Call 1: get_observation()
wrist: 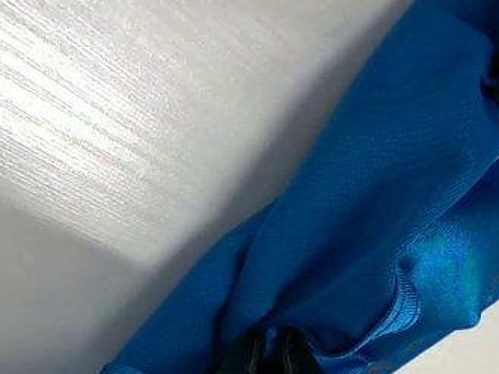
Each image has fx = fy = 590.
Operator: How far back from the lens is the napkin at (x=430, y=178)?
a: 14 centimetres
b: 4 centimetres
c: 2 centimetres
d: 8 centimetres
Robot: a
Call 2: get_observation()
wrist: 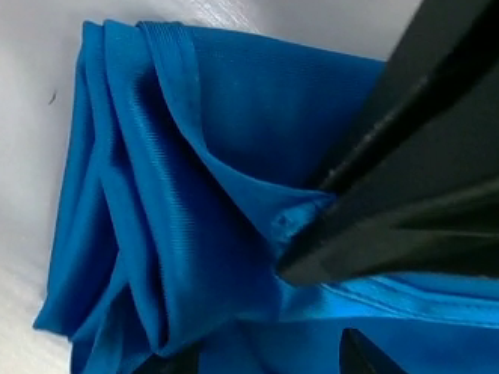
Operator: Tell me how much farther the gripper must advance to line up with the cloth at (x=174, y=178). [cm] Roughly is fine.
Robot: 1 centimetre
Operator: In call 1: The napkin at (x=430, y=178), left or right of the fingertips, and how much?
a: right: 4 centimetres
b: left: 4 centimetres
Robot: a
